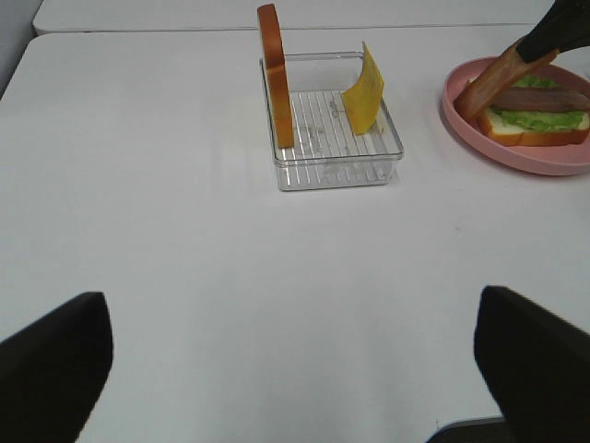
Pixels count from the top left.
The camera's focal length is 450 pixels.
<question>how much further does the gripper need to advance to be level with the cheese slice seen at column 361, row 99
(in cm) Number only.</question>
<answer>43.7</answer>
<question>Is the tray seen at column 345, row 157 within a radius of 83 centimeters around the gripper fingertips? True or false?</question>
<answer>true</answer>
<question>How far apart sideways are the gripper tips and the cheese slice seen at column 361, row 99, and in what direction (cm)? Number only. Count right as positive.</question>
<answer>8.7</answer>
